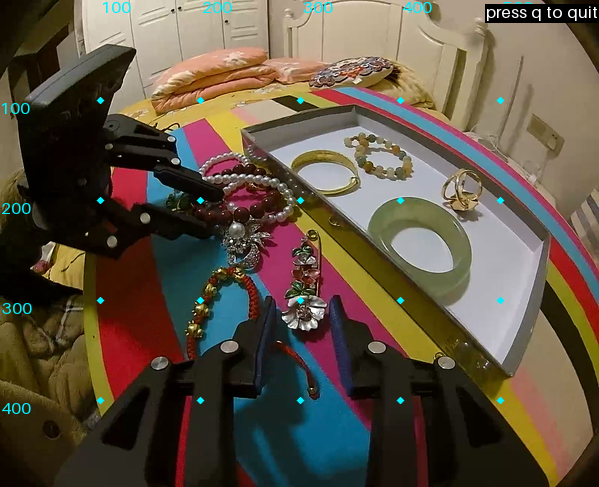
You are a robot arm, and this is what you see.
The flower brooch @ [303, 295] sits 12.2cm from the camera.
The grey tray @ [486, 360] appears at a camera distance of 7.9cm.
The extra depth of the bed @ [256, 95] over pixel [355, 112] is 63.5cm.
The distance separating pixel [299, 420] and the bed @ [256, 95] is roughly 116.6cm.
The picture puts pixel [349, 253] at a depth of 15.4cm.
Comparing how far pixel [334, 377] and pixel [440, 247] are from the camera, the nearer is pixel [334, 377].
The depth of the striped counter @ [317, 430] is 8.9cm.
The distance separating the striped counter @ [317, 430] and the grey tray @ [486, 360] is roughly 9.3cm.
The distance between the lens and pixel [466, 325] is 11.5cm.
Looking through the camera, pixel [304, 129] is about 25.1cm away.
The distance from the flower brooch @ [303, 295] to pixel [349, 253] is 5.0cm.
